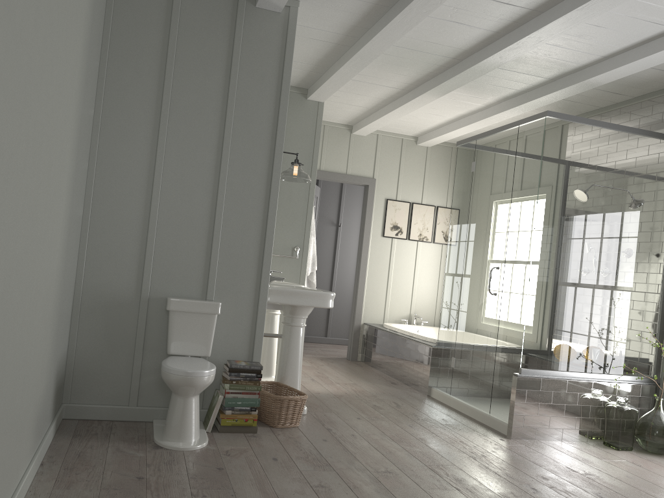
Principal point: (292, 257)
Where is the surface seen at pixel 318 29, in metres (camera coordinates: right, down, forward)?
(0.20, -1.66, 4.16)

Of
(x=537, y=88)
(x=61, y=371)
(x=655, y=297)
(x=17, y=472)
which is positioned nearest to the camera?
(x=17, y=472)

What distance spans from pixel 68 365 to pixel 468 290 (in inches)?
126

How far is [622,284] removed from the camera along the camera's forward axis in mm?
4316

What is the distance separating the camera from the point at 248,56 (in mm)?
3676

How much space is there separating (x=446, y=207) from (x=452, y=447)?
13.0ft

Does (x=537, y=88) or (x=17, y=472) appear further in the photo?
(x=537, y=88)

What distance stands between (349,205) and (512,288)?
4.11m

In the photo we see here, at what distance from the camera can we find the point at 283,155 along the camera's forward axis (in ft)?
18.2

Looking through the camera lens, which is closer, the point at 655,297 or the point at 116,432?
the point at 116,432

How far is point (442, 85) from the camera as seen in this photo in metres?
4.78

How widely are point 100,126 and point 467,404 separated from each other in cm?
348

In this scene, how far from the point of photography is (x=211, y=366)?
329 cm

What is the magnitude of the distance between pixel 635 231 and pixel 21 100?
4.33 m

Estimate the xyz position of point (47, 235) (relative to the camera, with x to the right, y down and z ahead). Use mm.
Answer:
(-973, -91, 2278)

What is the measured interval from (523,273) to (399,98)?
2247 millimetres

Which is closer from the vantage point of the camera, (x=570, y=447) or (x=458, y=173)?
(x=570, y=447)

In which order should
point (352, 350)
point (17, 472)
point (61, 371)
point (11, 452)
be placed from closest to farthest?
point (11, 452), point (17, 472), point (61, 371), point (352, 350)

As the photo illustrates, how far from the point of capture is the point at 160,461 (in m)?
2.90

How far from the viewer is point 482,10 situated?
11.8 feet

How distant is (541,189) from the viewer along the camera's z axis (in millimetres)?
4126

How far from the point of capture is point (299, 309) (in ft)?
13.4

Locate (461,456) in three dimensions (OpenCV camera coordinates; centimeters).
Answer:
(104, 122, 353)
